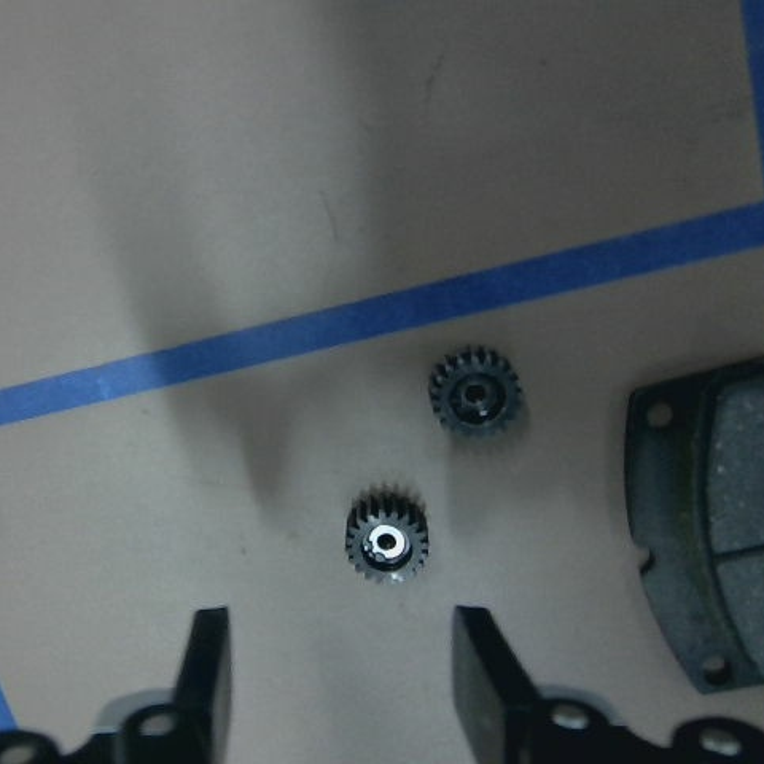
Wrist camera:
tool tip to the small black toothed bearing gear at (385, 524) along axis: 3.6cm.
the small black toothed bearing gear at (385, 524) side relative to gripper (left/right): Right.
